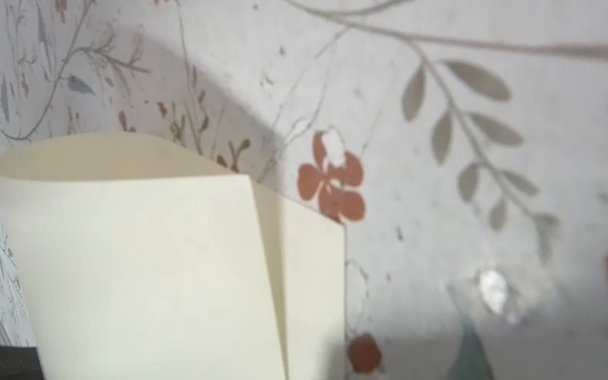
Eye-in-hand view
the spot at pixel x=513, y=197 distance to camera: 0.061 meters.
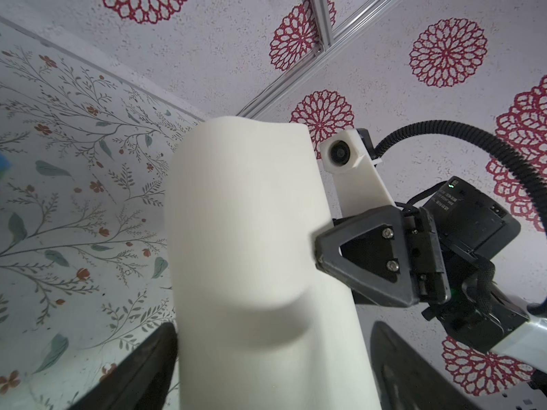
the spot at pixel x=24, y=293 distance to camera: 0.195 meters.
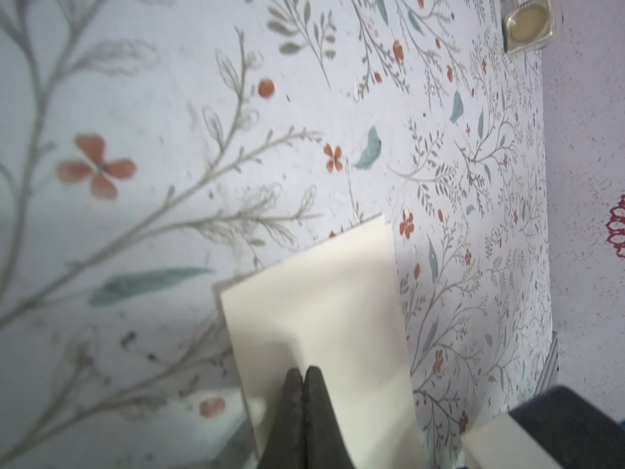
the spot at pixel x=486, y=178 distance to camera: 0.267 meters.
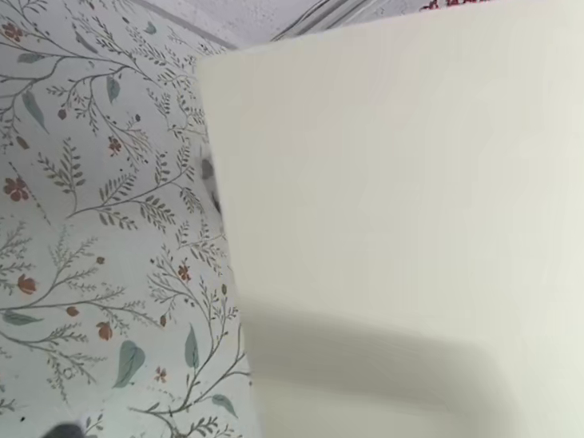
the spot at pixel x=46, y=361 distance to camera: 0.333 meters.
